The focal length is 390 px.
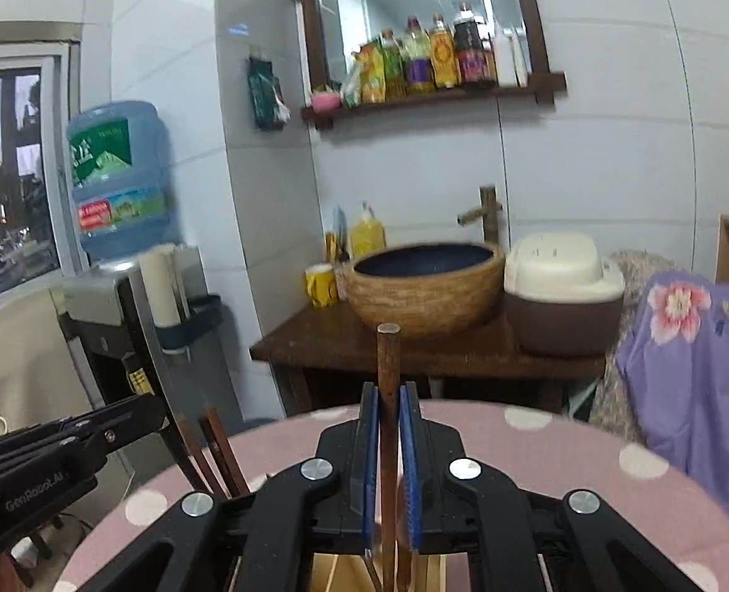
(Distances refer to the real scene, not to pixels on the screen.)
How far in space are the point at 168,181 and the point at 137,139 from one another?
178 millimetres

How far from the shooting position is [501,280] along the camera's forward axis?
2.645ft

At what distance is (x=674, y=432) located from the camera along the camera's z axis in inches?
19.32

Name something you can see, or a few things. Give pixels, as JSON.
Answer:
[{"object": "plain brown chopstick", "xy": [388, 368]}]

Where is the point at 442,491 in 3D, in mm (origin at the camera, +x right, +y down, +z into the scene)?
(16, 40, 71)

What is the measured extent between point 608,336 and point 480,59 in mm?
719

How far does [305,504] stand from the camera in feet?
0.220

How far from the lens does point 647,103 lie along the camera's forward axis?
76.2 cm

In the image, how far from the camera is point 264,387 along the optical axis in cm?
104.4

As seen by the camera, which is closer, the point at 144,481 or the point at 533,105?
the point at 533,105

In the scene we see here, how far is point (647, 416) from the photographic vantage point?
1.740 ft

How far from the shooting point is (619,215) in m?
0.907

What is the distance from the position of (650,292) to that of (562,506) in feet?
2.472

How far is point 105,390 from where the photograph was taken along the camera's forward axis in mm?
925

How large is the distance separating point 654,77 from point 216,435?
124.9 centimetres

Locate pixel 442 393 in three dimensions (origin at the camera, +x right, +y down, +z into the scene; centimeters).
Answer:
(21.0, 26.5, 100.7)

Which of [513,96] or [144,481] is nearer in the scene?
[513,96]
